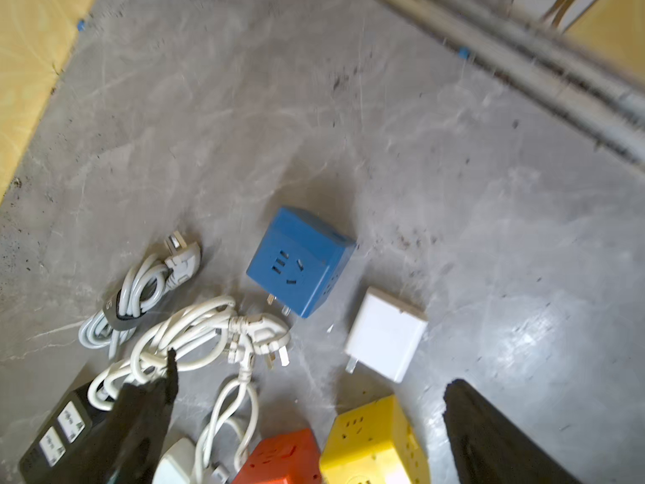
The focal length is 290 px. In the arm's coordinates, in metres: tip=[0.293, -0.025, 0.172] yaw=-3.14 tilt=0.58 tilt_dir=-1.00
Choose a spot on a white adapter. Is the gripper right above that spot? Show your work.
White adapter: at (389, 326)
Spot straight below the gripper: (361, 305)
Error right in the image ≈ 0.020 m
Error up in the image ≈ -0.013 m
Image right, in the arm's axes = (cos(yaw), sin(yaw)) = (cos(-3.14), sin(-3.14)) = (-1.000, -0.002)
Image up, in the arm's axes = (-sin(yaw), cos(yaw)) = (0.002, -1.000)
Move = error right · image right + error up · image up = 0.020 · (-1.000, -0.002) + (-0.013) · (0.002, -1.000) = (-0.020, 0.013) m
Target = tip + move = (0.293, -0.025) + (-0.020, 0.013) = (0.273, -0.012) m
Distance to move = √((-0.020)² + 0.013²) = 0.024 m
Lined up (within 0.02 m)? 0.024 ≥ 0.02, so no
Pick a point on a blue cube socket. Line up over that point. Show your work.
Blue cube socket: at (302, 256)
Spot straight below the gripper: (361, 305)
Error right in the image ≈ -0.039 m
Error up in the image ≈ 0.037 m
Image right, in the arm's axes = (cos(yaw), sin(yaw)) = (cos(-3.14), sin(-3.14)) = (-1.000, -0.002)
Image up, in the arm's axes = (-sin(yaw), cos(yaw)) = (0.002, -1.000)
Move = error right · image right + error up · image up = -0.039 · (-1.000, -0.002) + 0.037 · (0.002, -1.000) = (0.039, -0.037) m
Target = tip + move = (0.293, -0.025) + (0.039, -0.037) = (0.332, -0.062) m
Distance to move = √(0.039² + (-0.037)²) = 0.054 m
Lined up before moving (within 0.02 m)? 0.054 ≥ 0.02, so no
